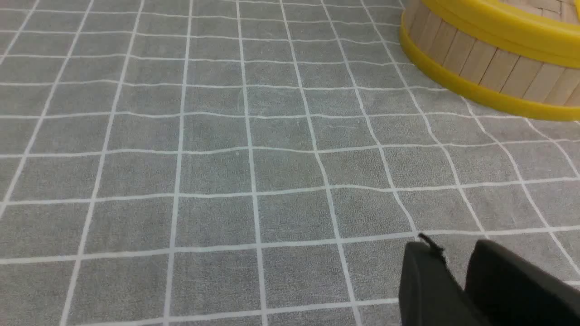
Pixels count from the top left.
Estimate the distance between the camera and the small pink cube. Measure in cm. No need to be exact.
No small pink cube visible.
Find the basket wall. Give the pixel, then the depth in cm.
(489, 63), 34 cm
